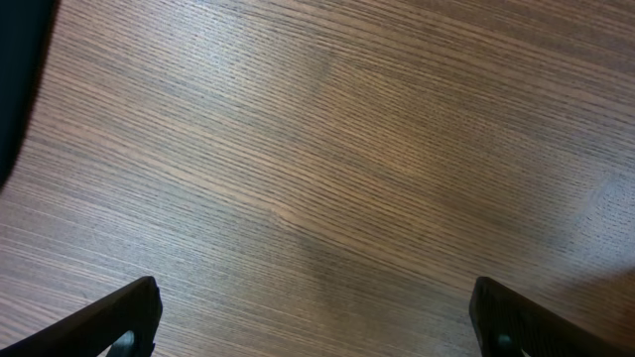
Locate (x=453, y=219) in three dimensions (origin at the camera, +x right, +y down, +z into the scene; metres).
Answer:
(0.078, 0.023, 0.185)

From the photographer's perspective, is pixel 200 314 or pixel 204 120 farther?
pixel 200 314

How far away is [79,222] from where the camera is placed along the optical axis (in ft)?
0.656

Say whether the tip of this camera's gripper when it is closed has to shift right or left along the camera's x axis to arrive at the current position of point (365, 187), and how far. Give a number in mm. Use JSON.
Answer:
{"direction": "right", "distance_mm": 28}

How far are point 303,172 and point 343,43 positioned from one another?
0.235ft

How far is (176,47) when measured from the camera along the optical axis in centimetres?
17.0

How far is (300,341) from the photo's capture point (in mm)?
212

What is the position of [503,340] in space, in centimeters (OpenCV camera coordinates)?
(4.7, 4.1, 8.1)

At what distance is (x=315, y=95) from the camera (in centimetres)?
17.2

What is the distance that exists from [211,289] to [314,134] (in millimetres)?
119

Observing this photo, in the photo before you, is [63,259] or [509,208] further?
[63,259]

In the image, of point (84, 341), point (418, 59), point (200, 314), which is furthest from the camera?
point (200, 314)

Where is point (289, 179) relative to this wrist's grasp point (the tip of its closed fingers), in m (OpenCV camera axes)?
(-0.016, -0.033, 0.090)

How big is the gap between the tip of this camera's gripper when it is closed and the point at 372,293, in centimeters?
11.6

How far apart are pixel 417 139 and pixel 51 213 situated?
227mm

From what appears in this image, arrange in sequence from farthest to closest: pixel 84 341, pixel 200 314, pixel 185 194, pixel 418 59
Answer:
pixel 200 314 > pixel 185 194 > pixel 418 59 > pixel 84 341

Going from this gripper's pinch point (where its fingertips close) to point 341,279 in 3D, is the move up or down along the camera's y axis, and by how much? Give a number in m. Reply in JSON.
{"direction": "down", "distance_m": 0.028}

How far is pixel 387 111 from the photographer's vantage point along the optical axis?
17.2 cm

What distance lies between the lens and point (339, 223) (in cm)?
19.0

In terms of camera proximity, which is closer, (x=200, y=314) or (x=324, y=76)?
(x=324, y=76)

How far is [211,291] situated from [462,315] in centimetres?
16.0

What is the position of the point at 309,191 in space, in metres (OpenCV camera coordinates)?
(-0.005, 0.007, 0.186)

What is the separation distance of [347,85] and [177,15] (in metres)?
0.096

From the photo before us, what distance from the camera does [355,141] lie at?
177 mm

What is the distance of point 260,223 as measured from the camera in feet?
0.633

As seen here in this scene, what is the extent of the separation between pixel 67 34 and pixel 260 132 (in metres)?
0.116

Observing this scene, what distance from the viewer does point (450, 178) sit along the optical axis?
179 mm
